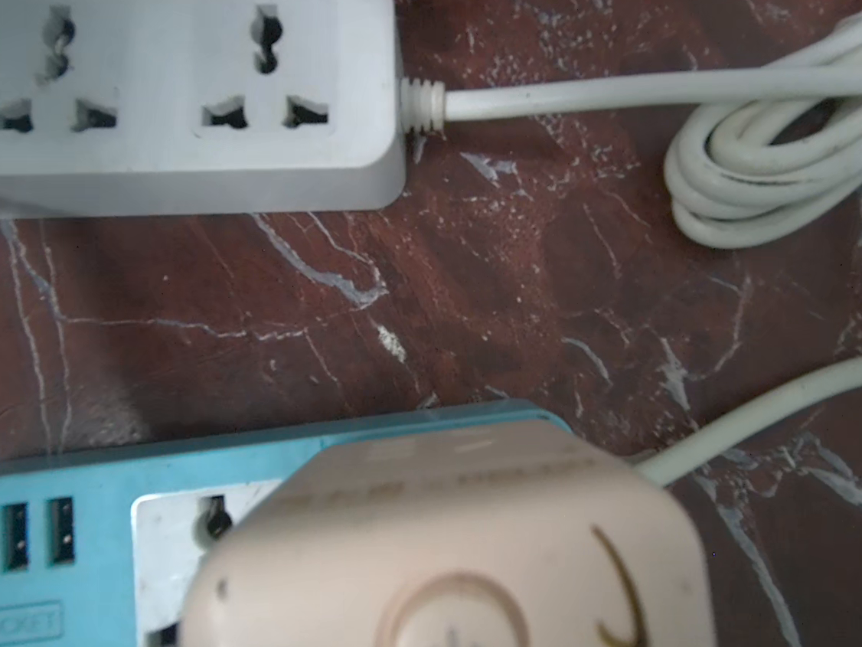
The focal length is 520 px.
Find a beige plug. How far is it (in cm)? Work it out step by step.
Position in the image: (448, 611)
Edge pixels: (187, 598), (709, 598)
Apparent size = 709 − 187 = 522 px
Physical size ≈ 5.5 cm
Distance = focal length × physical size / apparent size = 520 × 5.5 / 522 = 5.5 cm
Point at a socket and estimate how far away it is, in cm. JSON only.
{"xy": [10, 586], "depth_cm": 10.7}
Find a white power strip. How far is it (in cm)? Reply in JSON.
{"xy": [132, 91], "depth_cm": 12.3}
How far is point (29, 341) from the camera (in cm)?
14.4
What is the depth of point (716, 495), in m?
0.146
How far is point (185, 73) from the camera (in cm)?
12.4
